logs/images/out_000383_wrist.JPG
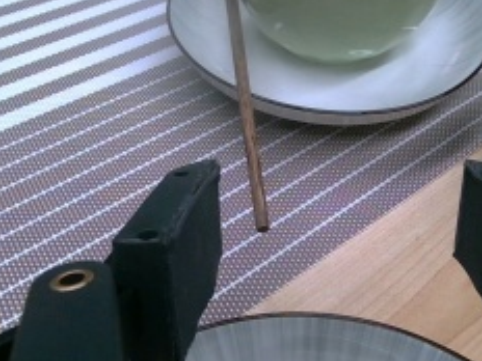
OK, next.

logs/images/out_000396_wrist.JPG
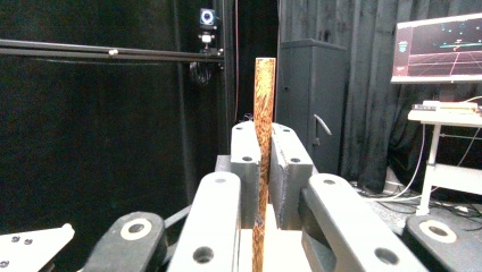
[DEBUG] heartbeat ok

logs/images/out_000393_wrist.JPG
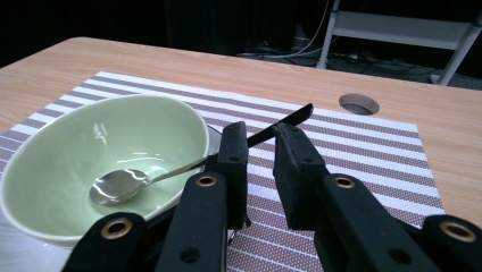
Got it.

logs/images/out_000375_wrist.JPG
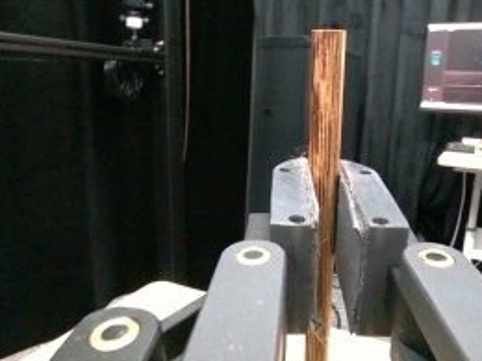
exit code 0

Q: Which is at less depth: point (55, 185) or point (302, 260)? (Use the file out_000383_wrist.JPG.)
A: point (302, 260)
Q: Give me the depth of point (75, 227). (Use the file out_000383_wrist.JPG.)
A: 0.205 m
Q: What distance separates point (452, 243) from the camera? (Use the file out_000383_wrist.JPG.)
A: 0.185 m
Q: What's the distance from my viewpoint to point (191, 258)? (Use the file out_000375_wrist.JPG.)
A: 1.667 m
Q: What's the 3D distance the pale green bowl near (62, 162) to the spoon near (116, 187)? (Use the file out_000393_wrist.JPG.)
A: 0.043 m
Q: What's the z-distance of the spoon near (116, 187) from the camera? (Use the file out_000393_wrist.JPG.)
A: 0.179 m
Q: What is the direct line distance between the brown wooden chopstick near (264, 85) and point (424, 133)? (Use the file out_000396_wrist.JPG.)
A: 1.999 m
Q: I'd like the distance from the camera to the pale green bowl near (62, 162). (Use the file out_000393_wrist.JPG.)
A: 0.177 m
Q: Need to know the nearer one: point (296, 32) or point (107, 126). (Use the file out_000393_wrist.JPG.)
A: point (107, 126)
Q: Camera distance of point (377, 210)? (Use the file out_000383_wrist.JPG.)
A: 0.198 m
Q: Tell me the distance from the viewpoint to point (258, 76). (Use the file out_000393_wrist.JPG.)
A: 0.374 m
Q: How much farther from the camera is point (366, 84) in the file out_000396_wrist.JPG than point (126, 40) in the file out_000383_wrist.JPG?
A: 1.562 m
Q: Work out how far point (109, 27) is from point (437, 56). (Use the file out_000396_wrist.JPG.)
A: 1.686 m
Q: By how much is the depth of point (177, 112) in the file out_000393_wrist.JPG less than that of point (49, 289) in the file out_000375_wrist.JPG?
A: 1.091 m
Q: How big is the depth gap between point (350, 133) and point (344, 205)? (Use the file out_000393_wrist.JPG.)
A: 0.214 m
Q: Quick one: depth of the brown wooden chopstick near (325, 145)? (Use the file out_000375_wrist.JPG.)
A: 0.092 m
